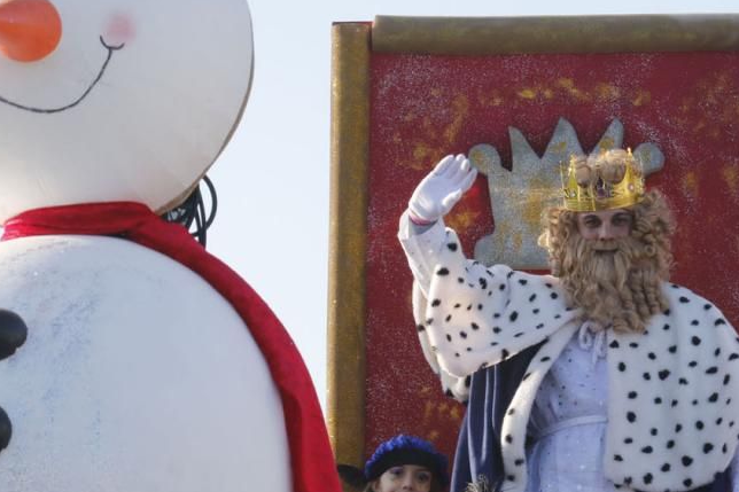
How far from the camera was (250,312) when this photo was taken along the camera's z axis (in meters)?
6.80

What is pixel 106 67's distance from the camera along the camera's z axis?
6.68 metres

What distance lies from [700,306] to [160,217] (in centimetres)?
462

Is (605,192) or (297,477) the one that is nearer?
(297,477)

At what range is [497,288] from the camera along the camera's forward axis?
11.6m

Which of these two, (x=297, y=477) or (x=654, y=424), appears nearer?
(x=297, y=477)

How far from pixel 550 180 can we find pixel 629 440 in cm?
179

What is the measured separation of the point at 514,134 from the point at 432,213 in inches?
72.8

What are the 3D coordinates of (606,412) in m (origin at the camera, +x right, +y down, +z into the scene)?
(0.69, 0.48, 11.32)

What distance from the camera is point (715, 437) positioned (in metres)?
11.3

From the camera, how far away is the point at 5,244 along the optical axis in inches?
264

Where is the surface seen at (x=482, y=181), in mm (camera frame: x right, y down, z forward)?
(375, -213, 12919)

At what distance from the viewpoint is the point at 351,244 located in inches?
508

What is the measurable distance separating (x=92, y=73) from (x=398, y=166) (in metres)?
6.36

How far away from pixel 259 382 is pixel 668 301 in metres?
5.19

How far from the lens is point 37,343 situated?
6.26 meters

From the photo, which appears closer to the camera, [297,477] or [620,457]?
[297,477]

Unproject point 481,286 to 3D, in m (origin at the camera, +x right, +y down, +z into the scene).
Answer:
(0.33, 0.12, 11.57)

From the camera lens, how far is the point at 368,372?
42.2 feet

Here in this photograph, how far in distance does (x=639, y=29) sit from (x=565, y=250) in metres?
1.64

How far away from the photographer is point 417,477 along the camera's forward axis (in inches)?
474
